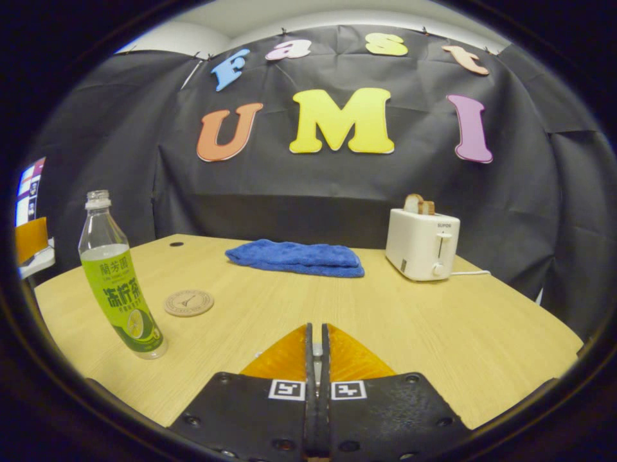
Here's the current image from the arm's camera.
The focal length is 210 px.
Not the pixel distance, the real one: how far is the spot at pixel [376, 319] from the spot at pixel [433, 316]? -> 4 inches.
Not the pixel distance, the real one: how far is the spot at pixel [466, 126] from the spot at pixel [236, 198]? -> 34 inches.
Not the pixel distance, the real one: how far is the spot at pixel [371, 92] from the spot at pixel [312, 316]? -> 30 inches.
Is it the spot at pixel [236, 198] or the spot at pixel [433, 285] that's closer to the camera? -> The spot at pixel [433, 285].
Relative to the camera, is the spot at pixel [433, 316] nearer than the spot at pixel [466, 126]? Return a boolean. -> True
